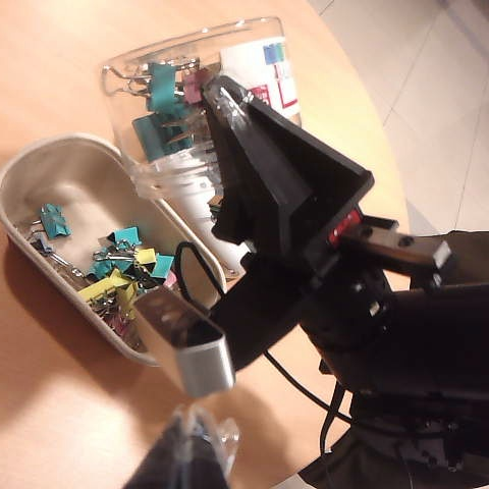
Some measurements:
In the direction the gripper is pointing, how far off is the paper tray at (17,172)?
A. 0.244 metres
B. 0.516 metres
A

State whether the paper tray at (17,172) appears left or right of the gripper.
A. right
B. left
B

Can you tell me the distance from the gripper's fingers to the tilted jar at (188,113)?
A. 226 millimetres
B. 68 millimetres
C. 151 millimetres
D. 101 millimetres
C

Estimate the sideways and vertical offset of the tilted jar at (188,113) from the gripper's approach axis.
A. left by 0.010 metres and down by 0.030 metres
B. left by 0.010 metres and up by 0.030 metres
B

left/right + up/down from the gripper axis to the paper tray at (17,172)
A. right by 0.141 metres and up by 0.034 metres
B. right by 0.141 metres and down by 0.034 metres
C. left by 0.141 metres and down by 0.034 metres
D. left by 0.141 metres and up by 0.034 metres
C

